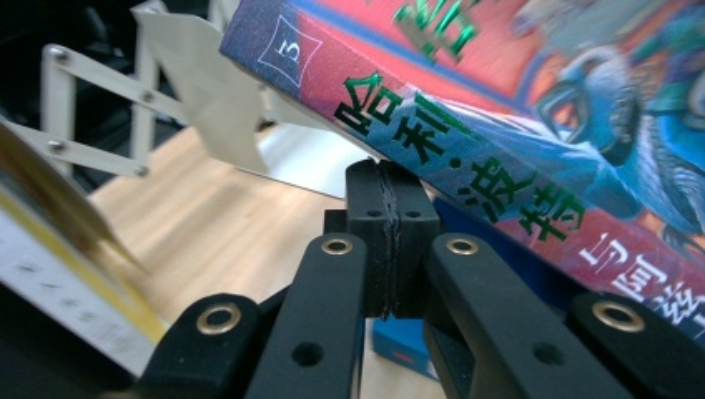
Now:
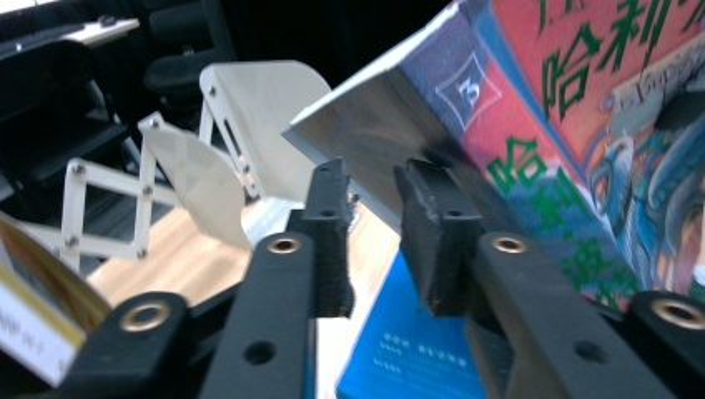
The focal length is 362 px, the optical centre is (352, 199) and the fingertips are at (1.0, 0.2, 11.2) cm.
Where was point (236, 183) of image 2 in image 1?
[252, 104]
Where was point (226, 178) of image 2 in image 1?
[241, 96]
